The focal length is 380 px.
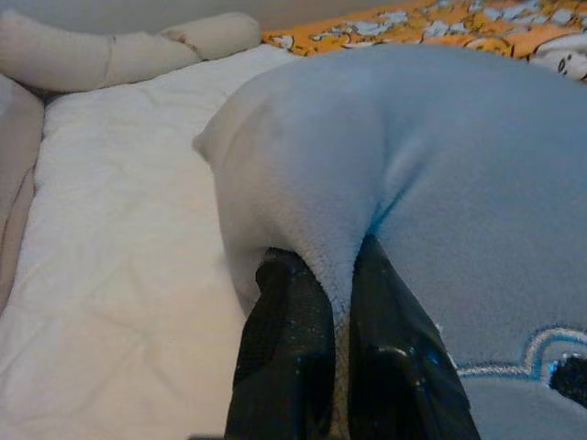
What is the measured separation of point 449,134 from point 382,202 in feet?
0.125

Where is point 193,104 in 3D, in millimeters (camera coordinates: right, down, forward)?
(-240, -281, 877)

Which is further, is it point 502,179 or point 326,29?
point 326,29

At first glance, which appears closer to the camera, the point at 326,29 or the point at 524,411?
the point at 524,411

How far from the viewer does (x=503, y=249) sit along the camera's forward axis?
98 millimetres

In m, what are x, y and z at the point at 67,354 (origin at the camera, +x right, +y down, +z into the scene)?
(-0.222, 0.128, 0.363)

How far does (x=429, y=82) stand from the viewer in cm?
13.0

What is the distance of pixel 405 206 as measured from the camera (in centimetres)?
10.4

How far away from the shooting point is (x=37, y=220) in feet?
1.827

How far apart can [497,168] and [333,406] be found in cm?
8.5

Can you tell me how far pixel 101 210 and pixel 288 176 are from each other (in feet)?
1.821

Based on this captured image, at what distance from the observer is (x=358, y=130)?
0.105 meters

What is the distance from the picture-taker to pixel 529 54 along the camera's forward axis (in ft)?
2.508

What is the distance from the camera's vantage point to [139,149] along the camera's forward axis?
28.35 inches

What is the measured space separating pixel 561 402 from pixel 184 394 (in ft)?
1.009

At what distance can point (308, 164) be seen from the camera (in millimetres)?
88

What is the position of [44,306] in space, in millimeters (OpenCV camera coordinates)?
(-280, 93, 415)

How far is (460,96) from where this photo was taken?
0.418 feet

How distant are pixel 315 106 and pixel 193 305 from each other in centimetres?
32.9

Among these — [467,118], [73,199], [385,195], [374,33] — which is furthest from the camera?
[374,33]

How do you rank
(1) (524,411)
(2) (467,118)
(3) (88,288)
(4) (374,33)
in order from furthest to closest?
(4) (374,33)
(3) (88,288)
(2) (467,118)
(1) (524,411)

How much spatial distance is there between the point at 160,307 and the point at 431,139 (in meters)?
0.357
